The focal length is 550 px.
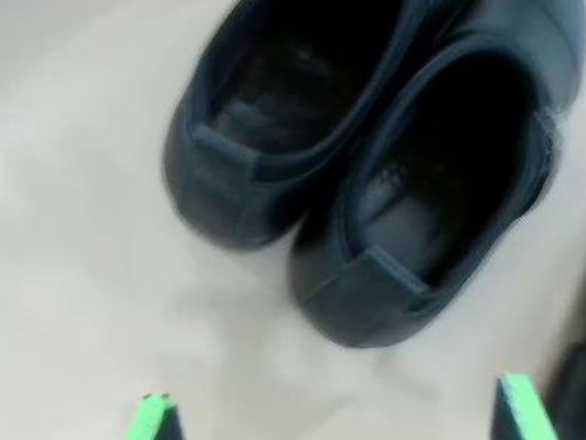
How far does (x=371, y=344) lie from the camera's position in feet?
0.715

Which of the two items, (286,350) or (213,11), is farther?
(213,11)

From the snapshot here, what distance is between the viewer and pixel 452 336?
273mm

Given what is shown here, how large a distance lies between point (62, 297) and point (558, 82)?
27.5 centimetres

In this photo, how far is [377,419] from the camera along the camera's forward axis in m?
0.260

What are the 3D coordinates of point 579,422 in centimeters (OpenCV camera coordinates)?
(13.8, 9.6, 22.6)

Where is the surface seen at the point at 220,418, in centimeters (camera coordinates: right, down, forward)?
(-3.6, 9.6, 25.4)

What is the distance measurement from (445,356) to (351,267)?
120 millimetres

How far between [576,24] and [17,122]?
323mm

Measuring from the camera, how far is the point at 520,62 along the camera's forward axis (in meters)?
0.192

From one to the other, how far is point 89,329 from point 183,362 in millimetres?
50

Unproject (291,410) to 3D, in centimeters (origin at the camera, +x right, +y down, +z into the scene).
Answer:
(-0.1, 9.3, 25.7)

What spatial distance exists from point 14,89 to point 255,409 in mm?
218

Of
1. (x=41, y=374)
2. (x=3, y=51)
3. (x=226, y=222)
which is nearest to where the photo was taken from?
(x=226, y=222)

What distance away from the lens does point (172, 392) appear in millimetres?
254

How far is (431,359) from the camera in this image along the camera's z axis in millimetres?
269

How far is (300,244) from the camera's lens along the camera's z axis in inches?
9.21

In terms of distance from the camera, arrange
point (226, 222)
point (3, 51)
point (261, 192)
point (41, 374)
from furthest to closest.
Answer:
point (3, 51)
point (41, 374)
point (226, 222)
point (261, 192)

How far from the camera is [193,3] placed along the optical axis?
29.5cm

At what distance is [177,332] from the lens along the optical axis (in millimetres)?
260

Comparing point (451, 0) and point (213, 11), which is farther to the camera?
point (213, 11)

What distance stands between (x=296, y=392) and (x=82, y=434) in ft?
0.363

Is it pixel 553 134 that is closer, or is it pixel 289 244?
pixel 553 134
